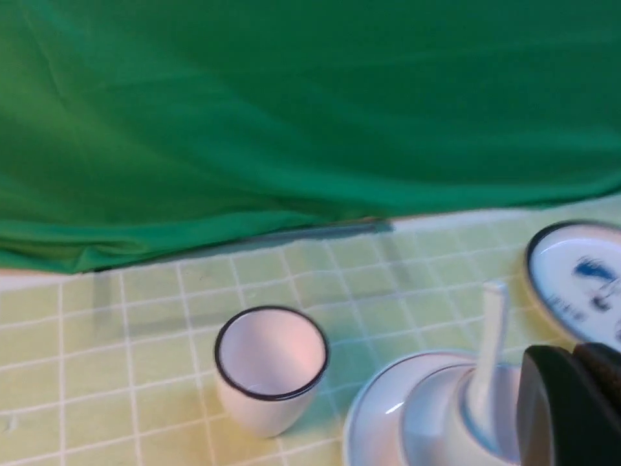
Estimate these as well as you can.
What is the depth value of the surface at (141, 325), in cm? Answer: 48.6 centimeters.
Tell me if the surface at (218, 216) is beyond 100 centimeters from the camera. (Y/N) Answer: N.
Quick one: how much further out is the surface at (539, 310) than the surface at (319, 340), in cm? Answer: 15.0 centimeters.
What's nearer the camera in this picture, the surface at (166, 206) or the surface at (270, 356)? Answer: The surface at (270, 356).
